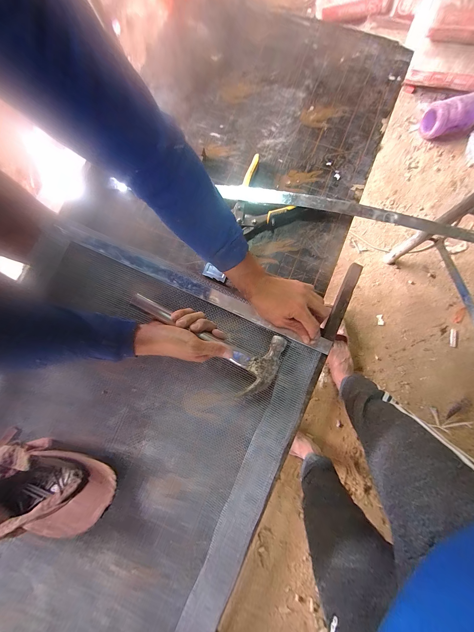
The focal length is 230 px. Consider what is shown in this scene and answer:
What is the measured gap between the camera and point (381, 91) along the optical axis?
20.30 inches

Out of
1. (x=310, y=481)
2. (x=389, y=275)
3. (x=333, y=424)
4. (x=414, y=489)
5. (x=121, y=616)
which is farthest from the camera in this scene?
(x=389, y=275)

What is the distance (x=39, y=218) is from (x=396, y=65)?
0.873 meters

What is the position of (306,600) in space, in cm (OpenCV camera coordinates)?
(27.8, 113.2, 89.4)

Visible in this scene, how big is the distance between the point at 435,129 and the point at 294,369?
1.492 meters

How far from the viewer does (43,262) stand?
18.77 inches

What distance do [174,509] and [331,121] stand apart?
0.883m

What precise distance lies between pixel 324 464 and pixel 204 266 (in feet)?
2.633

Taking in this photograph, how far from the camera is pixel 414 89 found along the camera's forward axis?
119.5 centimetres

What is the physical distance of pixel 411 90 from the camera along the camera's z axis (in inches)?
47.30

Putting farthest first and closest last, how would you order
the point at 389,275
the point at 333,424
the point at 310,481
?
the point at 389,275
the point at 333,424
the point at 310,481

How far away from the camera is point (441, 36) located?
3.421ft

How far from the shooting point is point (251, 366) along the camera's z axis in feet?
1.319

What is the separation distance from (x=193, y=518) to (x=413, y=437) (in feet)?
1.427

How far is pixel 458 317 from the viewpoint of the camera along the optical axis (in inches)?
40.30

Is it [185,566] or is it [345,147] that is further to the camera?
[345,147]

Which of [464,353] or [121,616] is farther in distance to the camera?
[464,353]

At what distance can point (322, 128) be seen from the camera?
0.512 m

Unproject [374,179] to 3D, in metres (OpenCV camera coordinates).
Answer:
(0.716, -0.710, 1.173)

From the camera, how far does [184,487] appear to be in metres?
0.429

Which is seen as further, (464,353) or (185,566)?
(464,353)

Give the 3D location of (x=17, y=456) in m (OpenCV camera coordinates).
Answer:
(-0.389, 0.250, 0.399)

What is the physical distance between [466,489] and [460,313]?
1023 mm
